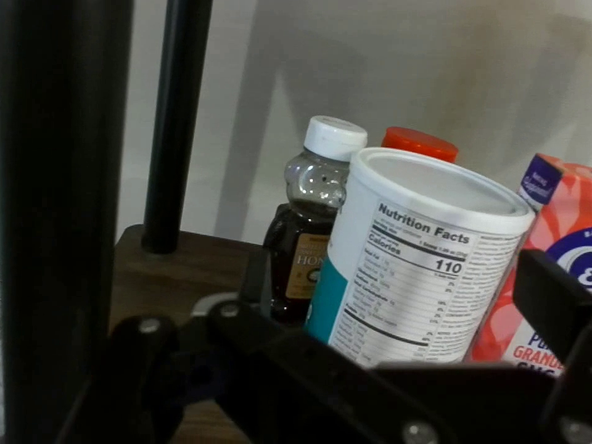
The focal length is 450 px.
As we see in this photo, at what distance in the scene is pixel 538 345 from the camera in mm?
266

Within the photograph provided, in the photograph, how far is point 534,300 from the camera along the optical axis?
145 mm

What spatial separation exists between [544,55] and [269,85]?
30.6 centimetres

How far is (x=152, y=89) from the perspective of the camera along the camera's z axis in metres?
0.473

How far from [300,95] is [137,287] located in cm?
27.1

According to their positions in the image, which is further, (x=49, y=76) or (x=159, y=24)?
(x=159, y=24)

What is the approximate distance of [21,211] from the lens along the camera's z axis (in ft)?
0.377

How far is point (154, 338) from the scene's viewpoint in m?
0.104

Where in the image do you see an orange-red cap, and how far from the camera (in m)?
(419, 142), 0.309 m

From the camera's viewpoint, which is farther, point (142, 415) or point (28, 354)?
point (28, 354)

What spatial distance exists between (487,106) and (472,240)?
357 mm

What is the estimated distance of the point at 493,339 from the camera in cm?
27.0

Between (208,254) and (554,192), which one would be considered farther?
(208,254)

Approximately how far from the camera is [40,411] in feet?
0.463

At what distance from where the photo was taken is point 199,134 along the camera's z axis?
0.500 m

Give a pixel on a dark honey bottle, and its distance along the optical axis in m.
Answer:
(305, 246), 0.304 m

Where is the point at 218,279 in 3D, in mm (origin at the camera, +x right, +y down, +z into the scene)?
(-62, 46, 363)

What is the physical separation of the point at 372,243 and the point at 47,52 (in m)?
0.165

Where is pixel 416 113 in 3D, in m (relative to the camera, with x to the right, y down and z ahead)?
(0.136, -0.122, 0.507)
